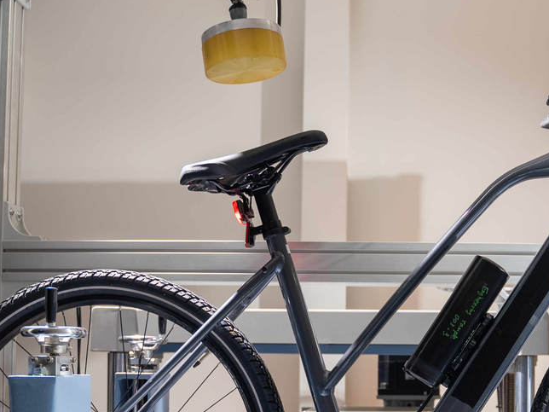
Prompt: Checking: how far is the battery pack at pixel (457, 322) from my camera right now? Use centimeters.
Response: 177.9 cm from the camera.

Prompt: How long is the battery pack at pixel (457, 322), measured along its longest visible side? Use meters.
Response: Approximately 0.261 m.

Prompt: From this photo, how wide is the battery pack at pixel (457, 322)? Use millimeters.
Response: Around 78 mm, I'd say.

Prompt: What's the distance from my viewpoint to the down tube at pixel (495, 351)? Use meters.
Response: The depth is 1.797 m.

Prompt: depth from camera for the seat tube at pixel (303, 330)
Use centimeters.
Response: I'd say 188.0 cm.

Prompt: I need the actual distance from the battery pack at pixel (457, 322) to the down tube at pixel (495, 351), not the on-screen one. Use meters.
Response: The distance is about 0.095 m.

